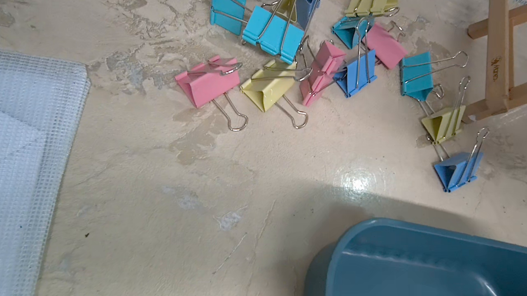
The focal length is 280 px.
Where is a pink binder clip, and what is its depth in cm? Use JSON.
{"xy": [389, 51], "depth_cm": 32.1}
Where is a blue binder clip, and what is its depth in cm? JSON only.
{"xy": [417, 71], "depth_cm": 33.4}
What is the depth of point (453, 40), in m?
0.398
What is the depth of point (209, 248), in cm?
21.8
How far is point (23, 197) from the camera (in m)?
0.189
